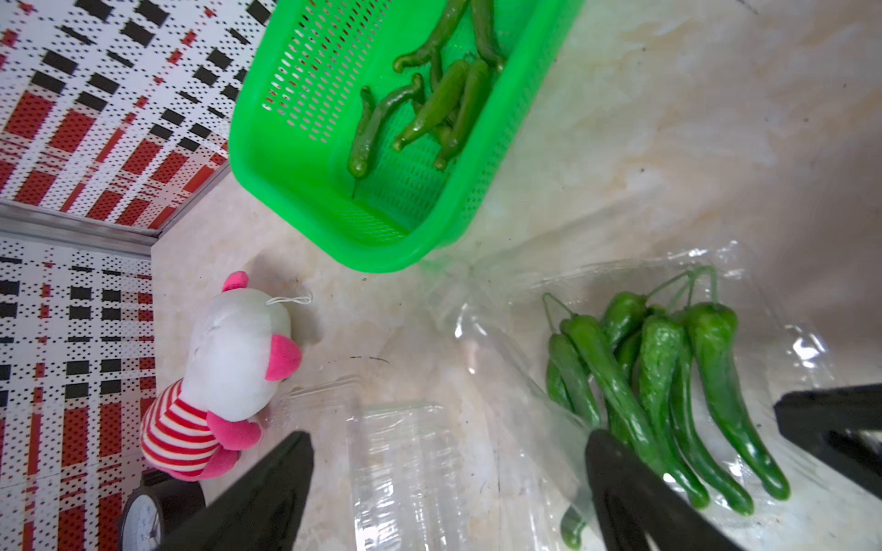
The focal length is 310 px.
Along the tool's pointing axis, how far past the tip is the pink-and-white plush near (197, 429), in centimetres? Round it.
15 centimetres
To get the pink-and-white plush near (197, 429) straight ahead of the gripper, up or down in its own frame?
down
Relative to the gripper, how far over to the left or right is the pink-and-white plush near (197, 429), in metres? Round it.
left by 0.24 metres
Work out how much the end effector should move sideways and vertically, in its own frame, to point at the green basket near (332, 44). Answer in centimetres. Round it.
left by 11 centimetres; up by 14 centimetres
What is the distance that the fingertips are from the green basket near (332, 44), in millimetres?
371 millimetres
